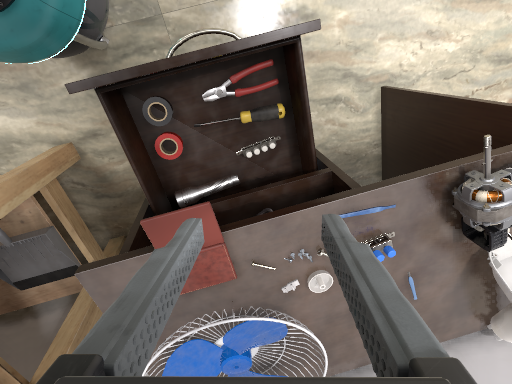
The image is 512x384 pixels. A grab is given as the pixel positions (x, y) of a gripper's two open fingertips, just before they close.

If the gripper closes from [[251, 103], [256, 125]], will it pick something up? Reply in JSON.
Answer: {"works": true}

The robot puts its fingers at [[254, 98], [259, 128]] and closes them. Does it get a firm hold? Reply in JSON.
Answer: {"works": true}

